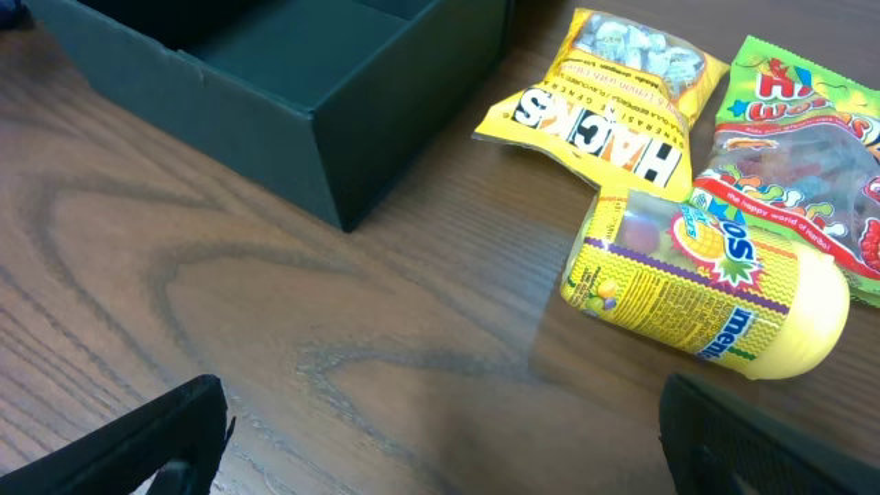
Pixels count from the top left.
[request] Turned upside down, would this picture show the small yellow packet at (x=607, y=116) on the gripper's left?
[reply] Yes
[request] Because of the small yellow packet at (x=607, y=116), which side of the frame is the safe lane, right or left?
[reply] Left
[request] The Haribo bag at (x=789, y=180) lands on which side, left or right, if the image is flipped top-to-bottom?
[reply] Right
